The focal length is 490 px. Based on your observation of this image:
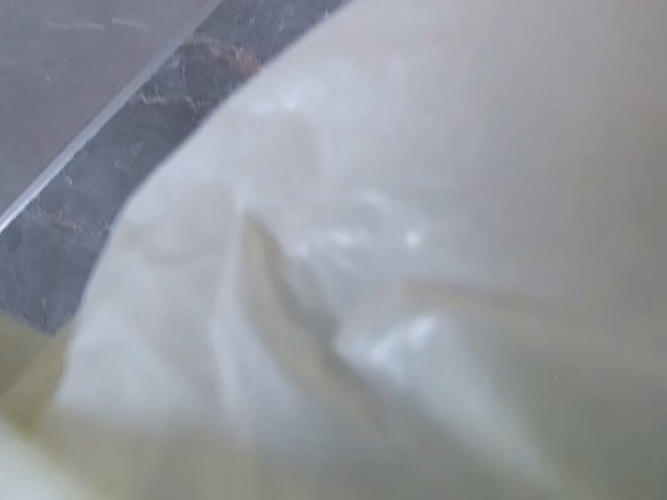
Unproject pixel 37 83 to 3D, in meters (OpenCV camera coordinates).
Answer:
(-0.184, -0.099, 0.331)

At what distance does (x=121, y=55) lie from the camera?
34.5cm

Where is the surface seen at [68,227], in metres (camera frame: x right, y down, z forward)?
(-0.128, -0.011, 0.257)

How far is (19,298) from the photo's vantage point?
9.95 inches

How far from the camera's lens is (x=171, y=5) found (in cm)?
34.2

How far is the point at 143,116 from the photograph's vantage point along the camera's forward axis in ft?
0.867

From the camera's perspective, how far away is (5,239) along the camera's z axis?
27.5 cm

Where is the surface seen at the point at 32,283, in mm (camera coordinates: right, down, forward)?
(-141, 15, 253)

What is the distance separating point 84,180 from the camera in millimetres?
265

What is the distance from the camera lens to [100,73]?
34.5cm

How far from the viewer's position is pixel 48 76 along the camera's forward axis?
332 millimetres

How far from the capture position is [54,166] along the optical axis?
0.292 m
